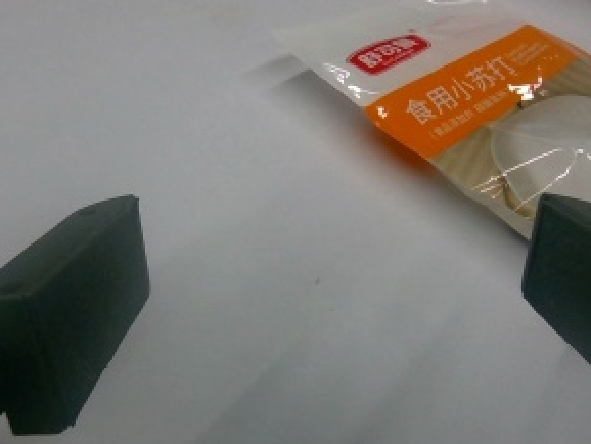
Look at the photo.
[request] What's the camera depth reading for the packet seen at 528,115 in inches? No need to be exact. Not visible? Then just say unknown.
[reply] about 8 inches
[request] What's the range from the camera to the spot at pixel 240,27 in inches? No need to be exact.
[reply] about 10 inches
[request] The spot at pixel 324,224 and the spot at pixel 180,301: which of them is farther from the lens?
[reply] the spot at pixel 324,224
